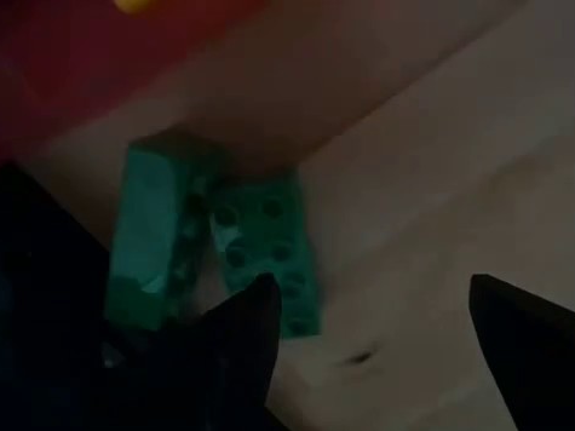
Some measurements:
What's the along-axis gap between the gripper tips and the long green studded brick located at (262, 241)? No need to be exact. 0.04 m.
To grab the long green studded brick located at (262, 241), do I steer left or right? Left.
